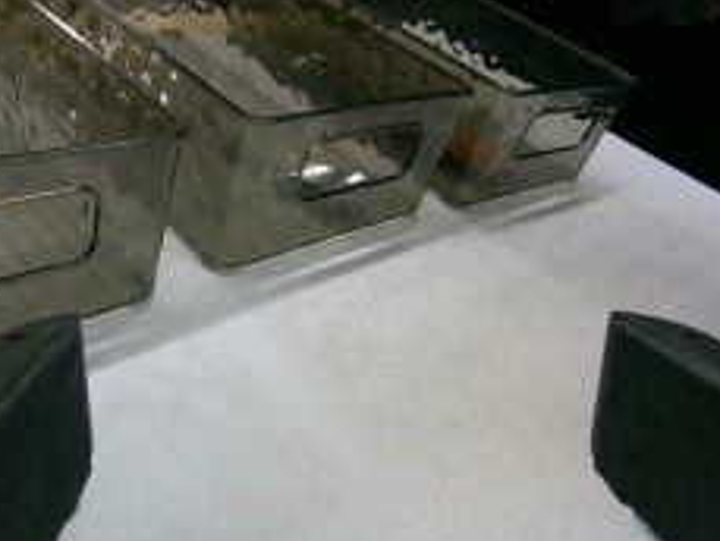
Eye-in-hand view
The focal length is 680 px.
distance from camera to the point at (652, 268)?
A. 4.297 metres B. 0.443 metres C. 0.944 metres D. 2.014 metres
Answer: B.
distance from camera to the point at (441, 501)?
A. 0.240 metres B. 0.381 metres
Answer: A.
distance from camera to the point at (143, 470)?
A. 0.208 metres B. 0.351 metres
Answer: A.
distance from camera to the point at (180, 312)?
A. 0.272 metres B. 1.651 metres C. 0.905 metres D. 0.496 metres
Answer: A.
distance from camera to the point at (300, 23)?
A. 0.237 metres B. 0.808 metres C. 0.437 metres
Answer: C.
